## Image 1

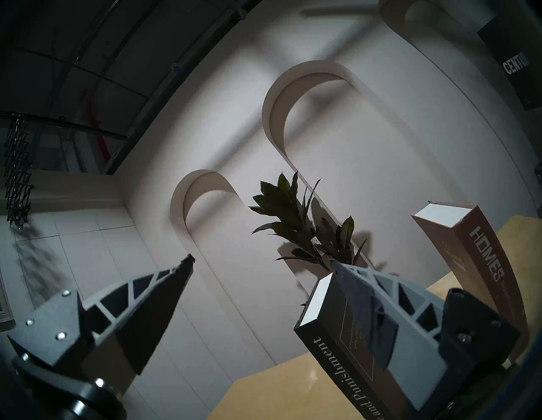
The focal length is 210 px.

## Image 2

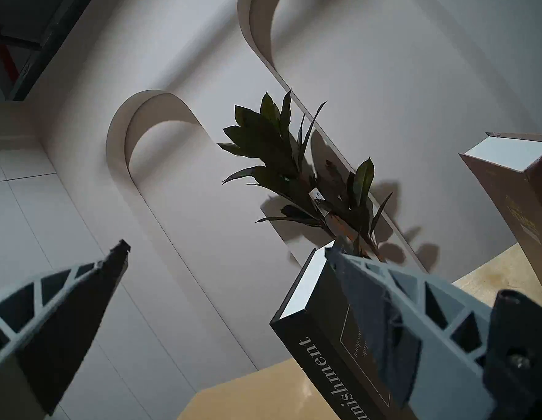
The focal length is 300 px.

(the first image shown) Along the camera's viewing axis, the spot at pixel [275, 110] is six feet out.
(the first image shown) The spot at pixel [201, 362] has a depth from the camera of six feet.
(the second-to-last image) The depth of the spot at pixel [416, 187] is five feet.
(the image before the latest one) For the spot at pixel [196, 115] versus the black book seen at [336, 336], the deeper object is the spot at pixel [196, 115].
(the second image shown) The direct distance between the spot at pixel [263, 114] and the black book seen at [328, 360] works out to four feet.
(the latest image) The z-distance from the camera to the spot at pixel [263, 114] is four feet.
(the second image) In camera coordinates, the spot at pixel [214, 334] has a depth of six feet.
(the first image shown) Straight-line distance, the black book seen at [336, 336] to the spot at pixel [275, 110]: six feet.
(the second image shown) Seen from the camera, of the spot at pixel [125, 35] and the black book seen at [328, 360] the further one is the spot at pixel [125, 35].
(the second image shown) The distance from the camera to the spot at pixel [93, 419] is five feet.
